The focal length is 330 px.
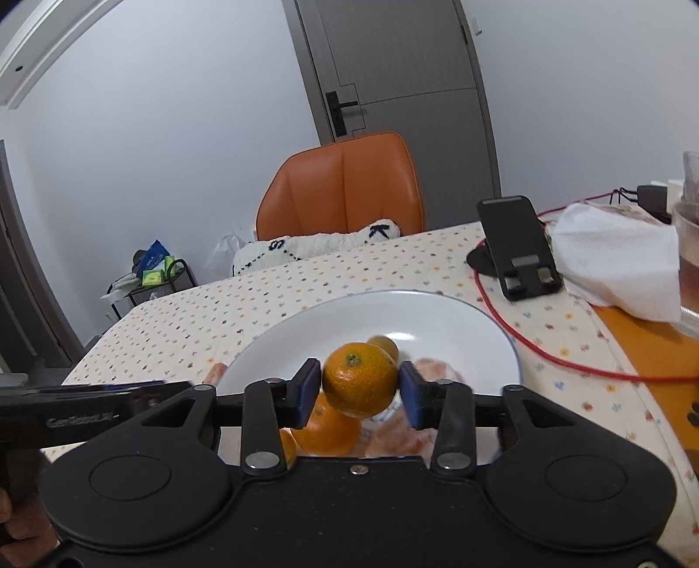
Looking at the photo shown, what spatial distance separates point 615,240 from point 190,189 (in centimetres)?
189.8

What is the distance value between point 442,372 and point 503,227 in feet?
0.608

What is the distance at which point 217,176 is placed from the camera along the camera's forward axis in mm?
1583

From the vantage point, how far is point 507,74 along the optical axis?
41.50 inches

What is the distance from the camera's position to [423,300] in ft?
0.833

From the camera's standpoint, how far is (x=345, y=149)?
78.2 cm

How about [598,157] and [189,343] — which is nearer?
[189,343]

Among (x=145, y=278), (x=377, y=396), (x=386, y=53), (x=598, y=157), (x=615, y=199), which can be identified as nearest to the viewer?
(x=377, y=396)

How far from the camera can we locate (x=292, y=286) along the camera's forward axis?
43.2 cm

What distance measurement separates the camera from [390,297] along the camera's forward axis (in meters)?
0.269

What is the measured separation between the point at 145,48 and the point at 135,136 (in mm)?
559

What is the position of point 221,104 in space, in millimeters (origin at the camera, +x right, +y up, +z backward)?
(-723, 963, -1399)

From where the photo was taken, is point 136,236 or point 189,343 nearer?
point 189,343

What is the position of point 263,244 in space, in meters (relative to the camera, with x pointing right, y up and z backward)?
(-0.245, 0.113, -0.805)

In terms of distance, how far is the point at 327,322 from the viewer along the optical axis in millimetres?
276

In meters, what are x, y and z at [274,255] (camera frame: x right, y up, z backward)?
(-0.204, 0.081, -0.764)

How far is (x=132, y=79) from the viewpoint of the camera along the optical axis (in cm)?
125.8

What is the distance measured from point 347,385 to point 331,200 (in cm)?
73.5

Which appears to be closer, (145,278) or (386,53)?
(386,53)

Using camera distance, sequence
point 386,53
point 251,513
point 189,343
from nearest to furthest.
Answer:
point 251,513 → point 189,343 → point 386,53

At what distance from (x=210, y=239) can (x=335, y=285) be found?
1.612m

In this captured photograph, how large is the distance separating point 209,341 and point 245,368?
146mm

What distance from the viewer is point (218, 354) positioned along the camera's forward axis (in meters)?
0.326
